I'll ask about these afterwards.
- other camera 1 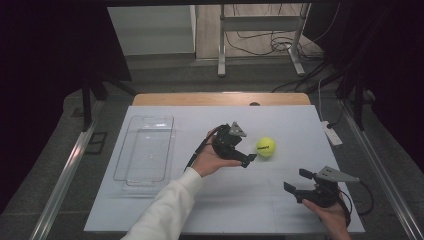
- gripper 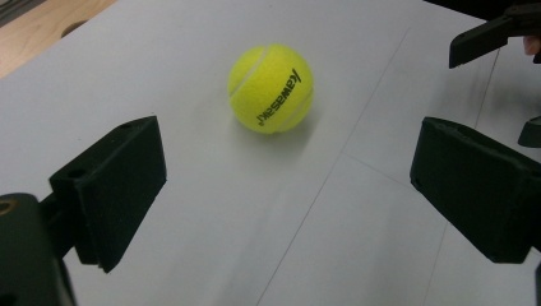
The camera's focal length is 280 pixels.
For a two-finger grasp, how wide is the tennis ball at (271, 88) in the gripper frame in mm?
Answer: Around 60 mm across.
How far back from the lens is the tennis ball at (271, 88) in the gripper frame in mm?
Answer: 183 mm, roughly.
